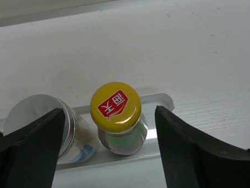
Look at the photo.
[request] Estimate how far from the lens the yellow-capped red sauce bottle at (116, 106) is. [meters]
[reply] 0.137 meters
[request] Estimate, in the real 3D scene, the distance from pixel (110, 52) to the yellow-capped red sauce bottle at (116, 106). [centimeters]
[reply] 24.0 centimeters
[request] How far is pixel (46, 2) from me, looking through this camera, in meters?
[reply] 0.396 meters
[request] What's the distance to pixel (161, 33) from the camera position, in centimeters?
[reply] 37.0 centimeters
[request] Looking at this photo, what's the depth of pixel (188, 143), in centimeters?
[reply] 8.4 centimeters
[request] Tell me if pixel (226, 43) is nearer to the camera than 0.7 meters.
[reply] yes
